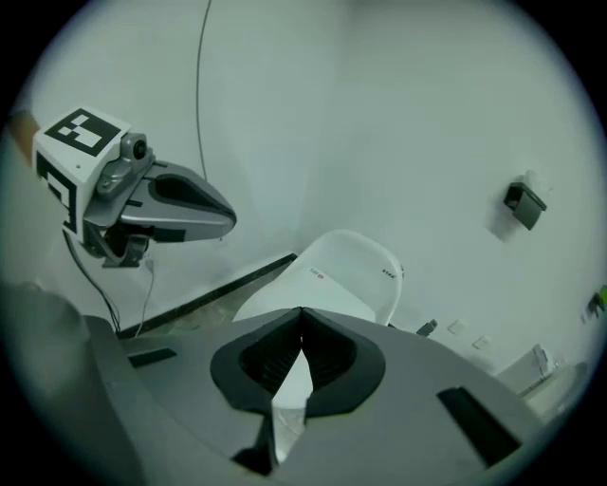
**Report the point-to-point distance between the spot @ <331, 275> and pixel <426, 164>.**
roughly 67.6 cm

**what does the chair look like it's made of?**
molded plastic

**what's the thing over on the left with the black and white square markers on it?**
another handheld gripper

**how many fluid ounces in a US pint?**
16 fl oz

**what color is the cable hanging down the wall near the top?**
The hanging cable is dark, black or dark grey.

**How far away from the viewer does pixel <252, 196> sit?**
roughly 68.4 cm

